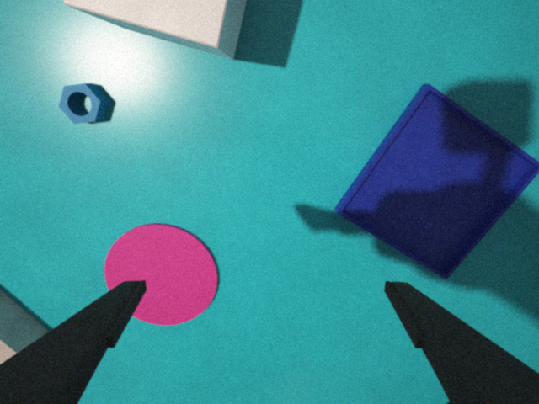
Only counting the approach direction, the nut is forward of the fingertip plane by 15.0 cm.
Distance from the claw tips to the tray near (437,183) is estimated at 19.8 cm.
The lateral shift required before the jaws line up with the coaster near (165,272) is 8.3 cm left.
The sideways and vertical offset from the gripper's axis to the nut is 13.7 cm left and 5.3 cm up.
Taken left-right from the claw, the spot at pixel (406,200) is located 10.8 cm right.
